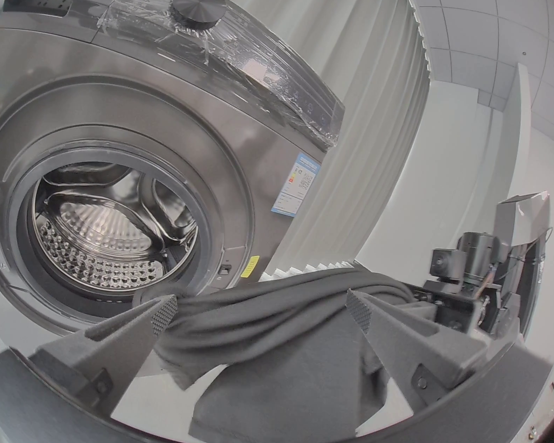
Less than 300 cm between the lens and the surface at (375, 135)? Write 1 for yes and 0 for no. Answer: 1
Quick sanity check: the surface at (313, 159) more than 50 cm out from the camera? Write 1 for yes and 0 for no. Answer: 0
Say the depth of the surface at (273, 43). Round it. Answer: 17 cm
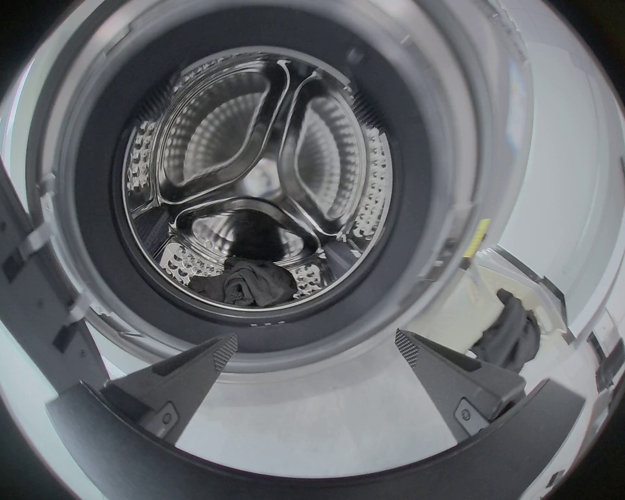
Less than 60 cm between the lens and the surface at (366, 213)? Write 1 for yes and 0 for no. Answer: 1
Quick sanity check: the surface at (218, 144) more than 20 cm out from the camera? Write 1 for yes and 0 for no. Answer: 1
Say the depth of the surface at (327, 335). Round it. Answer: 19 cm
